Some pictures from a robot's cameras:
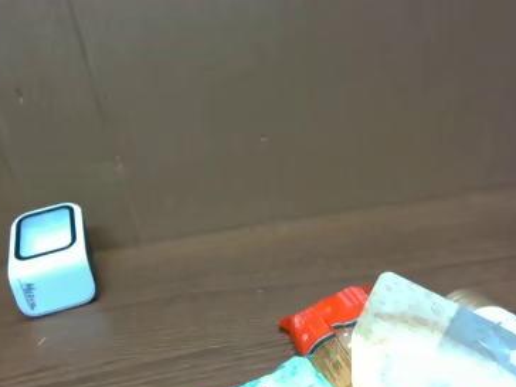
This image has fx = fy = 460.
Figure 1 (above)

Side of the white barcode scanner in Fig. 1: left.
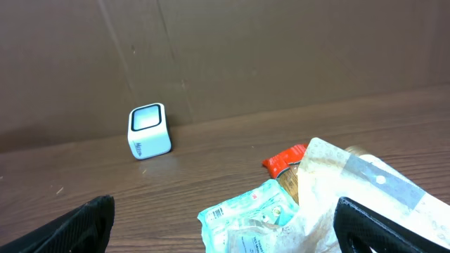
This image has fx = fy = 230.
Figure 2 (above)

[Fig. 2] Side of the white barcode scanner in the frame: left.
